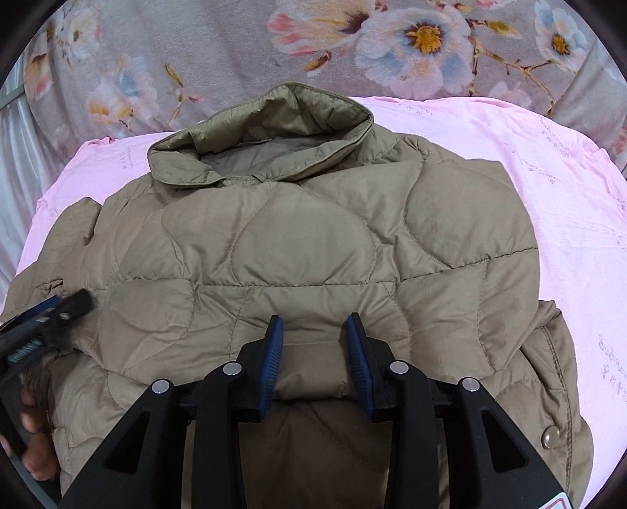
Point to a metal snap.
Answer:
(549,435)

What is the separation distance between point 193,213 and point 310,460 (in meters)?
0.164

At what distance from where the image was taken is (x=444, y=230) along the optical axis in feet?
0.403

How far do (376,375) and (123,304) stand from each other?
0.138 metres

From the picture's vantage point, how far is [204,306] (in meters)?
0.113

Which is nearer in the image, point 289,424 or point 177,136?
point 289,424

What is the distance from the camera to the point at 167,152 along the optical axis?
222mm

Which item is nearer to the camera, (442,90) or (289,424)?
(289,424)

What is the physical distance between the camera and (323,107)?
18.5cm

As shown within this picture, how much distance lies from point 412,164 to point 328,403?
0.582ft

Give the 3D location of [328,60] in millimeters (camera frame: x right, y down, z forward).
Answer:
(25, -350, 311)

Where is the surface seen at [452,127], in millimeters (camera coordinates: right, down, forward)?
(201, -197, 270)

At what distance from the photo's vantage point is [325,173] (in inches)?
7.23

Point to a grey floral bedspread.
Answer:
(353, 47)

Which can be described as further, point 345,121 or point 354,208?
point 345,121

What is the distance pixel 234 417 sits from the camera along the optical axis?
0.058m

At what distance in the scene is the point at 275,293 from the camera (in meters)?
0.117

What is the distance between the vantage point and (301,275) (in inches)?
4.72

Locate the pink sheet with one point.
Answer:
(568,219)

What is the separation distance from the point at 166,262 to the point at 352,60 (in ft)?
1.385
